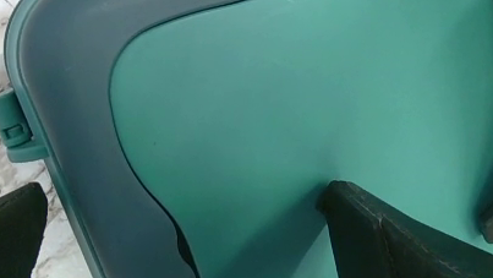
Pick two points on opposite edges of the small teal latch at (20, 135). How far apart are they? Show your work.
Actual size: about 1.8 cm
Opposite edges: (1, 93), (31, 160)
Apparent size = sqrt((31 - 1)^2 + (160 - 93)^2) = 73 px
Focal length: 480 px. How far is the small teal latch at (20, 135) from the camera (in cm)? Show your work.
Depth = focal length * actual size / apparent size = 480 * 1.8 / 73 = 11.8 cm
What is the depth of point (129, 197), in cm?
12.3
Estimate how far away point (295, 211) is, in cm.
14.4
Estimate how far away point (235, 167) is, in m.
0.133
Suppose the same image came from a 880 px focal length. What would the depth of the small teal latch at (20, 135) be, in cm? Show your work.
Depth = focal length * actual size / apparent size = 880 * 1.8 / 73 = 21.7 cm
